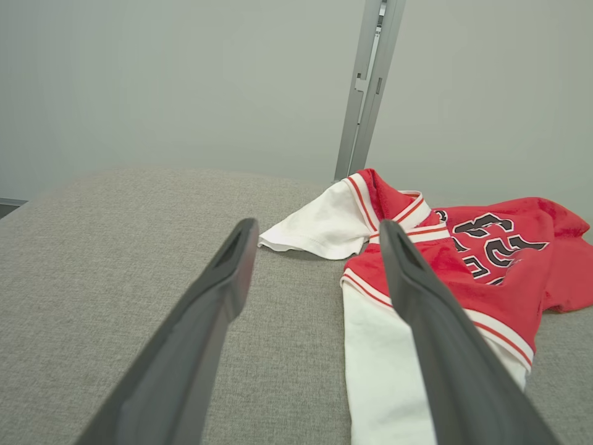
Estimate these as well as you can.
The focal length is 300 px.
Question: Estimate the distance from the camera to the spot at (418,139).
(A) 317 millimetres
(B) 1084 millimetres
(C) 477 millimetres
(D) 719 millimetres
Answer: (D) 719 millimetres

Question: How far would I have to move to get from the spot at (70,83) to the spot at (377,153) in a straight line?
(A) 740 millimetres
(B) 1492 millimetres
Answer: (A) 740 millimetres

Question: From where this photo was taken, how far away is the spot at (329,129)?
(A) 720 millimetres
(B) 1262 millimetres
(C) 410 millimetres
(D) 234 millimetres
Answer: (A) 720 millimetres

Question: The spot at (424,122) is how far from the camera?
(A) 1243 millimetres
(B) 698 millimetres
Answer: (B) 698 millimetres

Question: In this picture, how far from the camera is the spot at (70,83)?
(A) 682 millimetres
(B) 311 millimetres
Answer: (A) 682 millimetres

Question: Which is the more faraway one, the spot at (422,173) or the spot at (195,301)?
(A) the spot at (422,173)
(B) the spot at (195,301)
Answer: (A) the spot at (422,173)

